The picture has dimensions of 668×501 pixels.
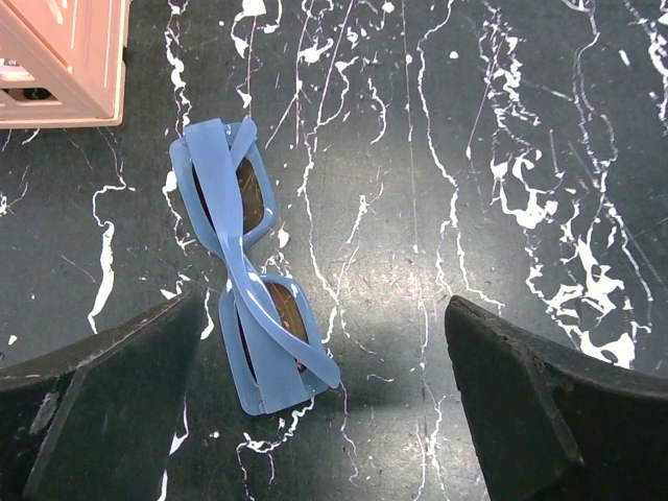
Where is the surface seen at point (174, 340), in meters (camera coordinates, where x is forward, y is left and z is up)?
(0.124, 0.046, -0.027)

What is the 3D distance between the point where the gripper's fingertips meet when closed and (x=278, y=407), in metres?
0.064

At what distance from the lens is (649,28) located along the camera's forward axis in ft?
0.801

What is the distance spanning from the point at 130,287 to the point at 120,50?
133mm

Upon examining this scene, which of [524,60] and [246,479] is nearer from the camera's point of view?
[246,479]

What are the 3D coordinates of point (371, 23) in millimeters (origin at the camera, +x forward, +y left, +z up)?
(240, -26, 136)

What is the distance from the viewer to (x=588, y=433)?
68mm

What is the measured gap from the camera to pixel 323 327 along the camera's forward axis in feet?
0.678

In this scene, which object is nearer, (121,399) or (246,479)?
(121,399)

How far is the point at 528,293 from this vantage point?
21.2 cm

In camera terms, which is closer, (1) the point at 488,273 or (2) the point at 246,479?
(2) the point at 246,479

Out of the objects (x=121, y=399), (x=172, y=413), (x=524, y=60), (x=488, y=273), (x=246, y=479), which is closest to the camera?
(x=121, y=399)

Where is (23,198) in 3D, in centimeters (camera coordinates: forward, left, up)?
(21.5, 16.1, 2.9)

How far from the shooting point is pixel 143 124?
22.5 centimetres

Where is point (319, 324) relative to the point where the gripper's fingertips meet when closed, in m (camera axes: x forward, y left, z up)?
(0.058, 0.002, -0.017)

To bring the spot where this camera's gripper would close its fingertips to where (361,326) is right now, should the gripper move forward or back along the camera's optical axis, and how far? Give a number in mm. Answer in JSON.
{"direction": "forward", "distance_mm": 58}

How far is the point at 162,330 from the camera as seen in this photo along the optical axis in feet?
0.378

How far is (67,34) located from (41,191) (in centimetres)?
8.3

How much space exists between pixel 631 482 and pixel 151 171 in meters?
0.226

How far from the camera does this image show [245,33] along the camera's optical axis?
0.777ft

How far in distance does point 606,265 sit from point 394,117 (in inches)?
5.49

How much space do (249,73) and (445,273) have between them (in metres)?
0.156

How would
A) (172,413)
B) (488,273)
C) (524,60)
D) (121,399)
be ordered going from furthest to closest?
(524,60) → (488,273) → (172,413) → (121,399)

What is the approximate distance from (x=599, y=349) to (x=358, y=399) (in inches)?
4.98

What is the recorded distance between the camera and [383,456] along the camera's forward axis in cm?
19.5

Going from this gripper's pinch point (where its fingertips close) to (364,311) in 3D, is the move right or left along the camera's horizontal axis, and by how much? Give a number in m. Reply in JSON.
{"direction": "right", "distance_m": 0.021}

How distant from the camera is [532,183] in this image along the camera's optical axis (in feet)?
0.734
